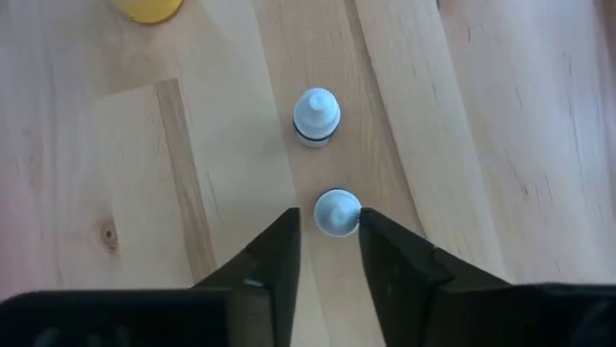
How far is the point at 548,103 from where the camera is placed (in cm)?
15.3

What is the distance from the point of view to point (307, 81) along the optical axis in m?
0.155

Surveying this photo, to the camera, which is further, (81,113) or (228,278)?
(81,113)

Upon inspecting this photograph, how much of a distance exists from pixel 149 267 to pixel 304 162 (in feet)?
0.298

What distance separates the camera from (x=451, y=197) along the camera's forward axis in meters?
0.151

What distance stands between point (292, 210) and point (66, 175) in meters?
0.125

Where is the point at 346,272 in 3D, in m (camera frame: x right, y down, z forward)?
(0.019, 0.047, 0.150)

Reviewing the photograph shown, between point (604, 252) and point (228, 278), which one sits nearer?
point (228, 278)

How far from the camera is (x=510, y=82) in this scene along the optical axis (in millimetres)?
153

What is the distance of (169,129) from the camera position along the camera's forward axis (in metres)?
0.154

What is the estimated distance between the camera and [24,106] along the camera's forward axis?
0.155 meters

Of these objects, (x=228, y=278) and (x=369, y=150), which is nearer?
(x=228, y=278)

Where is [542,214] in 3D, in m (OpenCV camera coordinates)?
(0.115, 0.019, 0.150)

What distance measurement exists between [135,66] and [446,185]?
16.5 cm

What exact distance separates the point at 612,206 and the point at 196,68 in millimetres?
214

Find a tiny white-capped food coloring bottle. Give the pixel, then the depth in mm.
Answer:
(336,212), 120 mm

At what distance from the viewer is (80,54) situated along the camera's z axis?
15.6cm

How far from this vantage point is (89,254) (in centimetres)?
15.2
